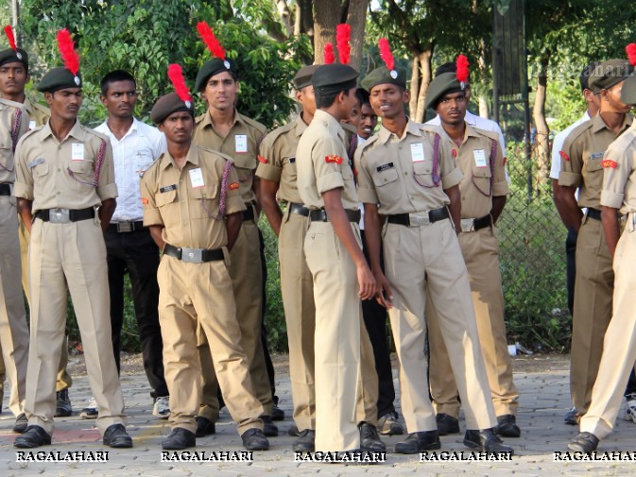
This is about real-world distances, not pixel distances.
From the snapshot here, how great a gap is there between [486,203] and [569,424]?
1.55 m

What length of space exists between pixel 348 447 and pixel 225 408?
398 cm

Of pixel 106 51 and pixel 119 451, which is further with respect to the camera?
pixel 106 51

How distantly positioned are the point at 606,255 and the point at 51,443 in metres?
3.65

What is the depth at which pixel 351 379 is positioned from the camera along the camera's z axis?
14.4 m

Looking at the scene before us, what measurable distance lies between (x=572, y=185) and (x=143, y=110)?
1519cm

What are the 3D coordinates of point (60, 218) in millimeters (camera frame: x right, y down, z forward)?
(-1545, -119, 15403)

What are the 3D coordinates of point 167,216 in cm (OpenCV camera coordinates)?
(-91, -13, 1555)

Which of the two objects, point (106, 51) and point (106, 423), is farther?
point (106, 51)

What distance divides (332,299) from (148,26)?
1540cm

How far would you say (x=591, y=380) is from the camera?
1640 centimetres

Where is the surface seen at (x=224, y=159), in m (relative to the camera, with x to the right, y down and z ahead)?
(-0.57, -0.48, 15.56)

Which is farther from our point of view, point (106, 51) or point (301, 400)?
point (106, 51)

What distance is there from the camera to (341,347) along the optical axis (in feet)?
47.3

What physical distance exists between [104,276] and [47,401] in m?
0.83

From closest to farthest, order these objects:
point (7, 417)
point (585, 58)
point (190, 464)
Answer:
point (190, 464) → point (7, 417) → point (585, 58)

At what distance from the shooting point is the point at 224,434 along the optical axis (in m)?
16.3

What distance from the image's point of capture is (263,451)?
15.1 m

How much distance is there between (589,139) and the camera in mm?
16504

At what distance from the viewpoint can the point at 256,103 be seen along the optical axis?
111 feet

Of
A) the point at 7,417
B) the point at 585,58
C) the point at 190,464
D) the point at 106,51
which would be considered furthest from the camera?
the point at 585,58

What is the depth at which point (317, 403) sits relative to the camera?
1453 cm

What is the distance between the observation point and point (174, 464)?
1445 cm
